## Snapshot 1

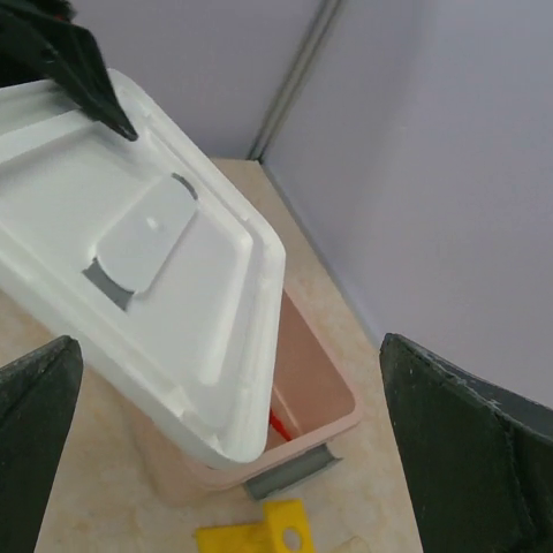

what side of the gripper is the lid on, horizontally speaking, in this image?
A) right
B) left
B

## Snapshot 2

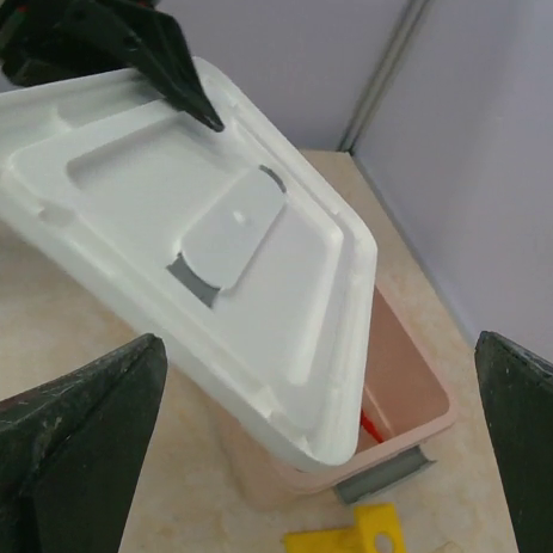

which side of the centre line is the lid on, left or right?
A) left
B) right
A

